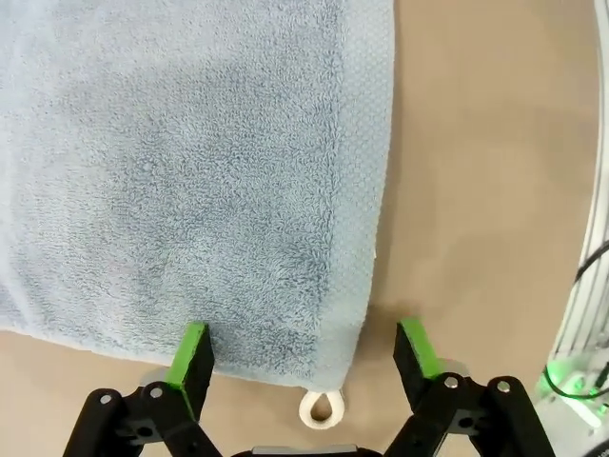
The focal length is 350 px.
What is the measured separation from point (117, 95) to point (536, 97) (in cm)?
18.0

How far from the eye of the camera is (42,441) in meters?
0.173

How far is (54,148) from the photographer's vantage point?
4.80 inches

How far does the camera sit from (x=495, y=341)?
15.2 centimetres

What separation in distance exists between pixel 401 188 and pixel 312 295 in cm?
5.7

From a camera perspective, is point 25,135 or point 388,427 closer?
point 25,135

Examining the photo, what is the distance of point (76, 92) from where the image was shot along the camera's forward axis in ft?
0.381

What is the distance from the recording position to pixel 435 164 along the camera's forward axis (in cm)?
12.9

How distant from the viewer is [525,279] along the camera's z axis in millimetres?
144

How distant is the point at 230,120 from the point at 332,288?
7.8cm

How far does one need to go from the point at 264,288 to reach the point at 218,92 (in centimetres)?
8.0

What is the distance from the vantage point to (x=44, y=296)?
0.140 metres

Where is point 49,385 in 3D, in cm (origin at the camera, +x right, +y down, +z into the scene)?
(-15.7, 9.2, 15.6)

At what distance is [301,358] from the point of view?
150mm

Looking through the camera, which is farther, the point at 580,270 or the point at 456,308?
the point at 580,270

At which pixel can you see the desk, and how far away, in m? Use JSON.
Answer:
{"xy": [477, 190], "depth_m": 0.132}

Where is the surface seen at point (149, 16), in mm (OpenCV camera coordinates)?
(-62, -88, 110)

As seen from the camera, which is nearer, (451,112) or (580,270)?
(451,112)
